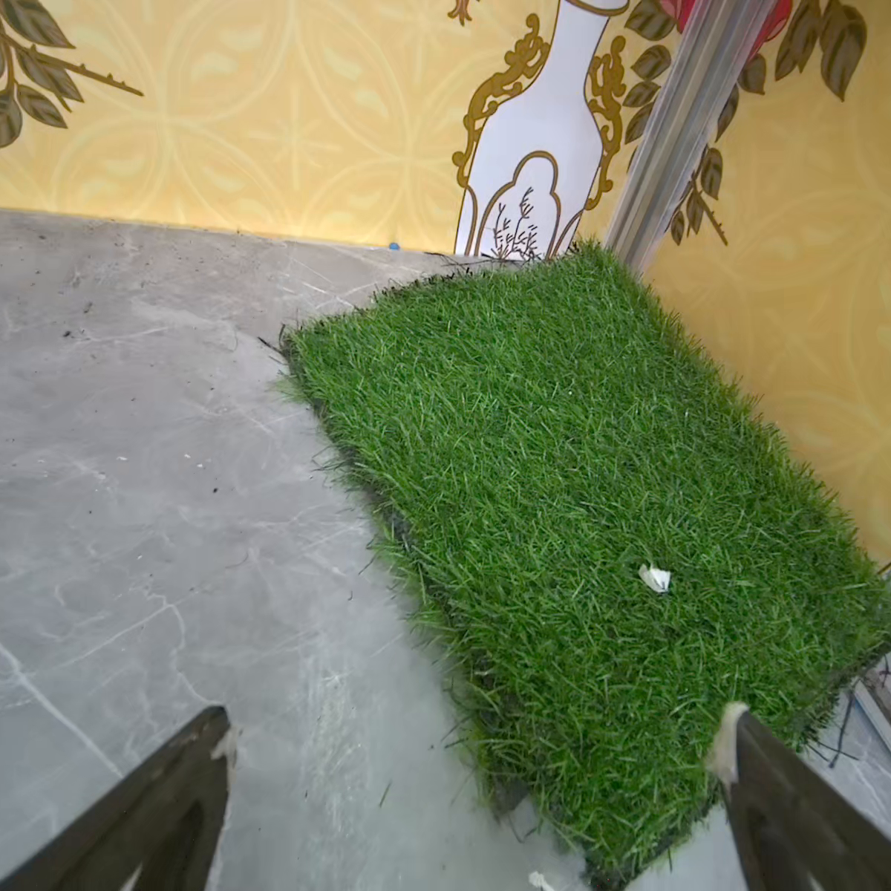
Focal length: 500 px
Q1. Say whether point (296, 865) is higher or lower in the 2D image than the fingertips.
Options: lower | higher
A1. lower

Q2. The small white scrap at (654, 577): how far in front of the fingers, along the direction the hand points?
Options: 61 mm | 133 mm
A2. 133 mm

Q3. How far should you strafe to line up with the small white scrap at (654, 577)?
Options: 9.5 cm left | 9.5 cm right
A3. 9.5 cm right

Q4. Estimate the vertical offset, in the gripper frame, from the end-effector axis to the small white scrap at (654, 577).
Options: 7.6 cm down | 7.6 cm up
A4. 7.6 cm down

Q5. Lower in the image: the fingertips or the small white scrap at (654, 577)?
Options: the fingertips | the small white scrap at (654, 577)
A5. the fingertips

